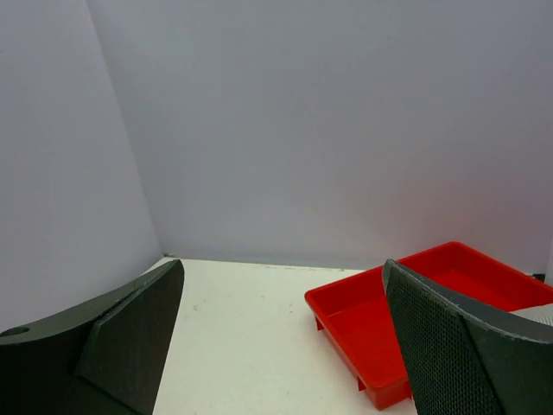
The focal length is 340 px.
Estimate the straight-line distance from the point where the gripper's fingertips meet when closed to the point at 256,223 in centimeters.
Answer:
93.4

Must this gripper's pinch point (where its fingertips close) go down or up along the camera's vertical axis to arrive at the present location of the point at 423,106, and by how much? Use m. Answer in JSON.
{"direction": "up", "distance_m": 0.264}

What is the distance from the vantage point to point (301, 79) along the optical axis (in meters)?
0.854

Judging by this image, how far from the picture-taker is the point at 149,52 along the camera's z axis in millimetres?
971

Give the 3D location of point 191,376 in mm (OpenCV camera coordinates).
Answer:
(-189, 335, 691)

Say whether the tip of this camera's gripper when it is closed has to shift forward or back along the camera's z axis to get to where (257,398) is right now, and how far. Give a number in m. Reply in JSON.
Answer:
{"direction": "forward", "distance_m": 0.471}

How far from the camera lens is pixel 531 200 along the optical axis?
78.3 cm

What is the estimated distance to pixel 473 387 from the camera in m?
0.077

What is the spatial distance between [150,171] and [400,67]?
2.755ft

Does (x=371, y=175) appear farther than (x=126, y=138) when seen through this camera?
No

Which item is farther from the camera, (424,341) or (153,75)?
(153,75)

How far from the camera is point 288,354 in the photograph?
71.0 centimetres

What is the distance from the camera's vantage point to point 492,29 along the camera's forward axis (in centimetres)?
68.3

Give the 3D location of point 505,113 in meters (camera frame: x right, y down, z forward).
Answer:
(0.485, -0.216, 0.733)

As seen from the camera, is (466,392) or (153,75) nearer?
(466,392)

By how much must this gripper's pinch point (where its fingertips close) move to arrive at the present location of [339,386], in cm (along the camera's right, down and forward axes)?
(10.4, 30.0, 47.0)

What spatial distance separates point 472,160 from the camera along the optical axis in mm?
794

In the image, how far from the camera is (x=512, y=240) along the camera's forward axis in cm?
83.4

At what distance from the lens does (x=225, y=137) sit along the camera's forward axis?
100.1 cm

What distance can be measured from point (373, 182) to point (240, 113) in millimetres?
413

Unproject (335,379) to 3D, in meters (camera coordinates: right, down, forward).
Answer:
(0.098, 0.313, 0.633)

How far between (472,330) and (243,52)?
36.55 inches

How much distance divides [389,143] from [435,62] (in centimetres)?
20.3

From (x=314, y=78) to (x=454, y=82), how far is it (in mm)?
321

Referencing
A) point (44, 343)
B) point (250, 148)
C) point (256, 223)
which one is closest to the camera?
point (44, 343)

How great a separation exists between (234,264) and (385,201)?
1.682 feet

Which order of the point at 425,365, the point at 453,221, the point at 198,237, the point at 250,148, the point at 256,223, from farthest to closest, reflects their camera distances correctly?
1. the point at 198,237
2. the point at 256,223
3. the point at 250,148
4. the point at 453,221
5. the point at 425,365
